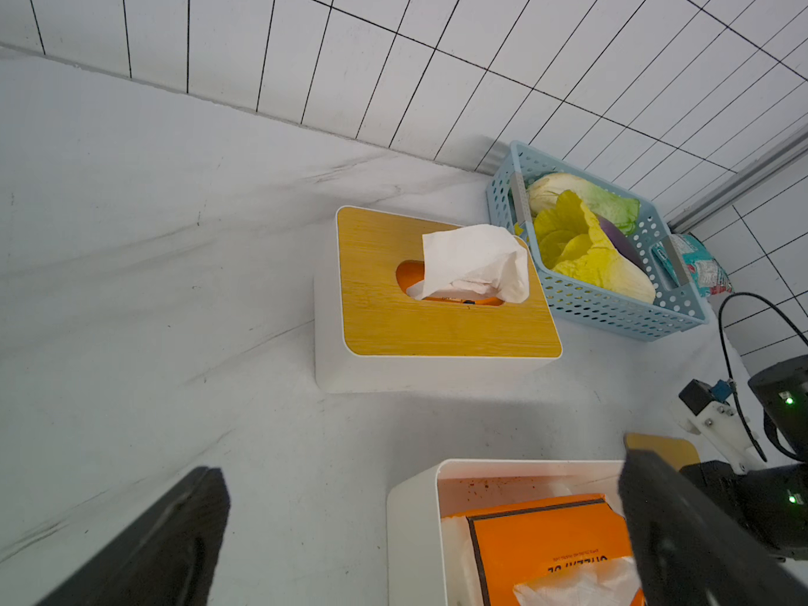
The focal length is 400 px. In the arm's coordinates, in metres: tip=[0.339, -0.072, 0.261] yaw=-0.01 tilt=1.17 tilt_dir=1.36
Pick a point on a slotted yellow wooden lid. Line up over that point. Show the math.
Slotted yellow wooden lid: pixel (395, 325)
Going straight down, the gripper lands at: (246, 546)
Offset right in the picture ≈ 0.067 m
Offset up in the picture ≈ 0.126 m
Picture right, in the arm's axes = (cos(yaw), sin(yaw)) = (cos(-0.01), sin(-0.01)) = (1.000, -0.010)
Picture up, in the arm's axes = (-sin(yaw), cos(yaw)) = (0.010, 1.000)
Move = offset right × picture right + offset up × picture up = 0.067 × (1.000, -0.010) + 0.126 × (0.010, 1.000) = (0.068, 0.125) m
Target = tip + move = (0.339, -0.072) + (0.068, 0.125) = (0.407, 0.053) m
Length of the move = √(0.068² + 0.125²) = 0.142 m
Lined up already (within 0.02 m)? 0.142 ≥ 0.02, so no
